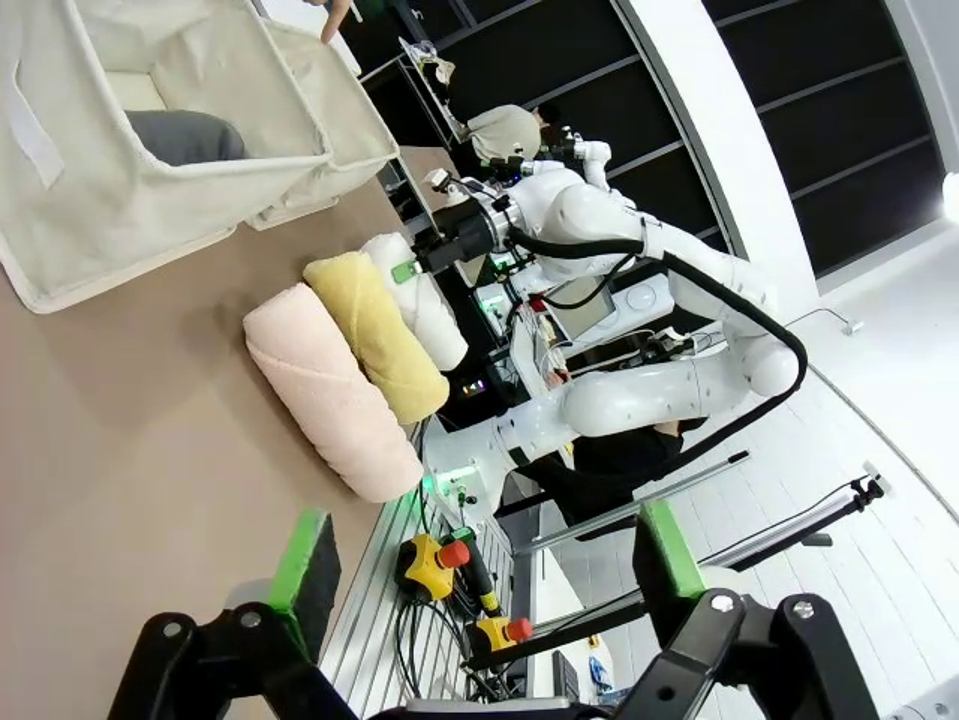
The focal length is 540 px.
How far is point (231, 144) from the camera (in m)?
0.41
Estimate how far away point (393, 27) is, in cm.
404.9
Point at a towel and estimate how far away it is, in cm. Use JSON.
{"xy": [297, 345], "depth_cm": 43.4}
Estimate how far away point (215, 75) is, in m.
0.44
